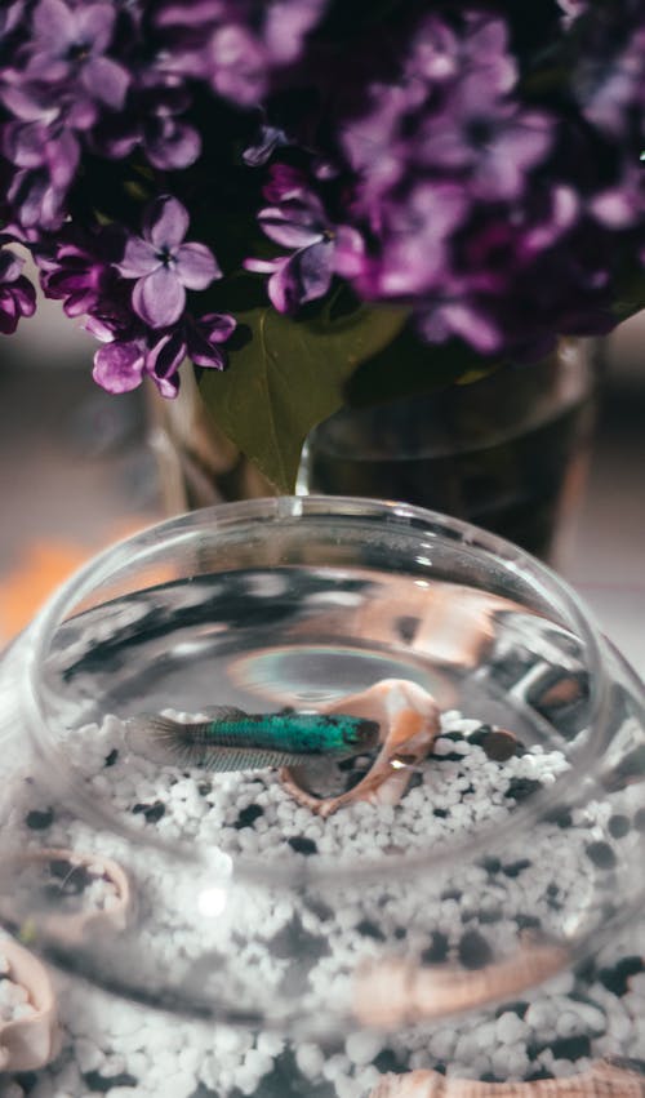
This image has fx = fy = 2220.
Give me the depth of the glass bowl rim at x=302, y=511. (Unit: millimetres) Depth: 493 mm.
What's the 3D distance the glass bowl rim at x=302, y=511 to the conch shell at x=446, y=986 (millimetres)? 119 mm or so.
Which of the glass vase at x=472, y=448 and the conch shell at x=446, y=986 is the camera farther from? I think the glass vase.
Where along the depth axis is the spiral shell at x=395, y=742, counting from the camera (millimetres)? 476 mm from the camera.
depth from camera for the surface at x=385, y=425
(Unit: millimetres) I'd estimate 533 mm.
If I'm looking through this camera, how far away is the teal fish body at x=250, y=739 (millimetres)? It's roughly 468 mm from the lens.
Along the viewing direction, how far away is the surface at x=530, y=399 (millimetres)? About 545 mm from the camera.
